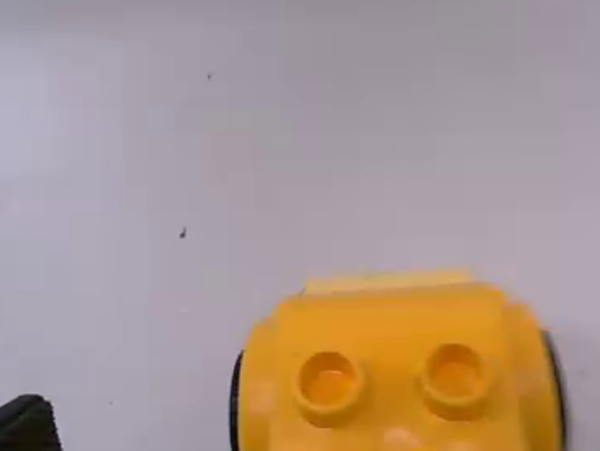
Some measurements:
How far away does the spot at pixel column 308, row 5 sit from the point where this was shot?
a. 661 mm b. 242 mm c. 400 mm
b. 242 mm
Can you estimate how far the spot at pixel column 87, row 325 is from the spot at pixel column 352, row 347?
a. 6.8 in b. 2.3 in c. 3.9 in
c. 3.9 in
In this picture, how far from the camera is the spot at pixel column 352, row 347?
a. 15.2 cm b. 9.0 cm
b. 9.0 cm
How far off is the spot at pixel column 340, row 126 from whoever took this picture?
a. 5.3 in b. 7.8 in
b. 7.8 in
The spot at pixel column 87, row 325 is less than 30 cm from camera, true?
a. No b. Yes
b. Yes
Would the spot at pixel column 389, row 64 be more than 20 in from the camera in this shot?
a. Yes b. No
b. No
